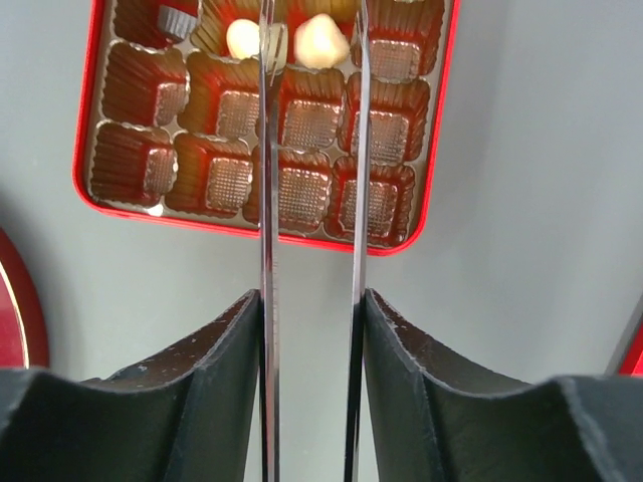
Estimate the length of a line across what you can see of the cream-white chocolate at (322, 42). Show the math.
Actual size ≈ 2.9 cm
Edges: (296, 60), (340, 31)
Size in pixels = √((340 - 296)² + (60 - 31)²) = 53 px
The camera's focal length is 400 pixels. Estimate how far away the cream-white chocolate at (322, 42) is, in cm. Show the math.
Depth = focal length · actual size / size in pixels = 400 · 2.9 / 53 = 21.9 cm
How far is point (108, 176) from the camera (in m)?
0.22
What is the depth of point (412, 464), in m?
0.07
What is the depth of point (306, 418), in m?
0.25
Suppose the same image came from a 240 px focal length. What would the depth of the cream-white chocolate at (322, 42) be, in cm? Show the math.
Depth = focal length · actual size / size in pixels = 240 · 2.9 / 53 = 13.1 cm
